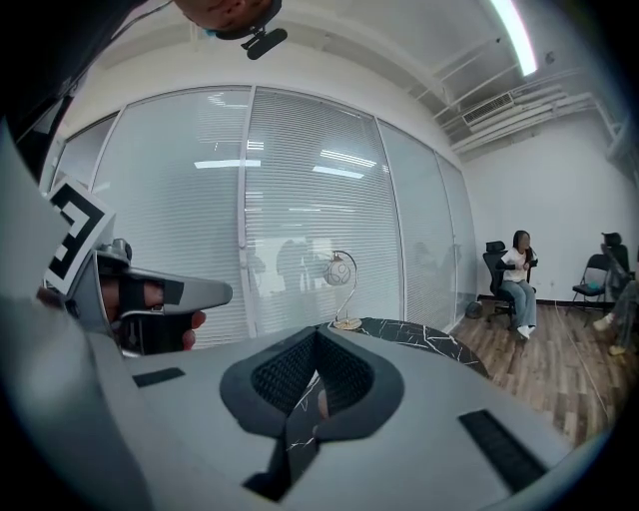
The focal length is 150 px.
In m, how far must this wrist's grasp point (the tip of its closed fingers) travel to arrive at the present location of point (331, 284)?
0.58

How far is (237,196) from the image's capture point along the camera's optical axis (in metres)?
0.69

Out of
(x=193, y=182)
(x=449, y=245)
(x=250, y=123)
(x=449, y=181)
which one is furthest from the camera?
(x=449, y=181)

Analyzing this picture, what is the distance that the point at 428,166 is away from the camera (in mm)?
1368

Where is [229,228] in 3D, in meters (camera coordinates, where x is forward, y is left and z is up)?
(0.674, 0.448, 0.124)

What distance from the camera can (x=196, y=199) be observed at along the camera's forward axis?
612 millimetres

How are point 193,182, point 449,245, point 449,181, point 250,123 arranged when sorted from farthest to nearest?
point 449,181 → point 449,245 → point 250,123 → point 193,182

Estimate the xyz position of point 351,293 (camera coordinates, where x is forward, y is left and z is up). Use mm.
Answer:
(868, -191, -243)

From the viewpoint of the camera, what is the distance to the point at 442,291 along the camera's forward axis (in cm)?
130.4

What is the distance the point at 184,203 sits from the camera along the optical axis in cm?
58.7

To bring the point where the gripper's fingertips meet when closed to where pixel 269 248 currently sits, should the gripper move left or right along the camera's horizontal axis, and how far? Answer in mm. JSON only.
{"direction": "left", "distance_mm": 252}

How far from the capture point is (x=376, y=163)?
1.05 meters

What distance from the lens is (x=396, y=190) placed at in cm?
110.1

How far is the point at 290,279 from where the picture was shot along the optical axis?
77.6 centimetres

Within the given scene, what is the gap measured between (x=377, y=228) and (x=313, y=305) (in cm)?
67.4

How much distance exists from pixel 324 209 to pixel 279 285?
19.96 inches

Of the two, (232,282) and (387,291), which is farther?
(387,291)

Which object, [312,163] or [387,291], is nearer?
[312,163]

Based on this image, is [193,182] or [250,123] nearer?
[193,182]

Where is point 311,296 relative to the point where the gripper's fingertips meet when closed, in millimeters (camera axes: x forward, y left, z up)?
(703, 42, -189)

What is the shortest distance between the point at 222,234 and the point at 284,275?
14.83 inches

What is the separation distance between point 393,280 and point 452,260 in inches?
42.26

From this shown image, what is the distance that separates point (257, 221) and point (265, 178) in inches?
9.89

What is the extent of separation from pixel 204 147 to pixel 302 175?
60.2 cm

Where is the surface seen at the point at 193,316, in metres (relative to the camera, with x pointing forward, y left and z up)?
(0.116, 0.125, -0.063)

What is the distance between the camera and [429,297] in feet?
3.95

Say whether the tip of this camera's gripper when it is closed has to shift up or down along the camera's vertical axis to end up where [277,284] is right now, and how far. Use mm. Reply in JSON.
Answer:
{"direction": "down", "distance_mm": 111}
